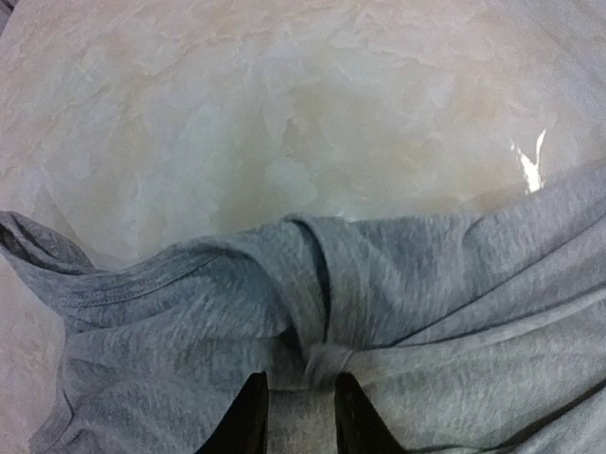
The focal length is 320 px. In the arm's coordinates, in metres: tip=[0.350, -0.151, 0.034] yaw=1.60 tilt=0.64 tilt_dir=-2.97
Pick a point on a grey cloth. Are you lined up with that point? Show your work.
Grey cloth: at (466, 321)
Going straight down, the gripper lands at: (306, 374)
Offset right in the image ≈ 0.063 m
Offset up in the image ≈ 0.017 m
Image right, in the arm's axes = (cos(yaw), sin(yaw)) = (cos(1.60), sin(1.60)) = (-0.029, 1.000)
Image up, in the arm's axes = (-sin(yaw), cos(yaw)) = (-1.000, -0.029)
Move = offset right × image right + offset up × image up = 0.063 × (-0.029, 1.000) + 0.017 × (-1.000, -0.029) = (-0.019, 0.063) m
Goal = tip + move = (0.350, -0.151) + (-0.019, 0.063) = (0.331, -0.088) m
Length of the move = √((-0.019)² + 0.063²) = 0.066 m
Lined up (within 0.02 m)? 0.066 ≥ 0.02, so no
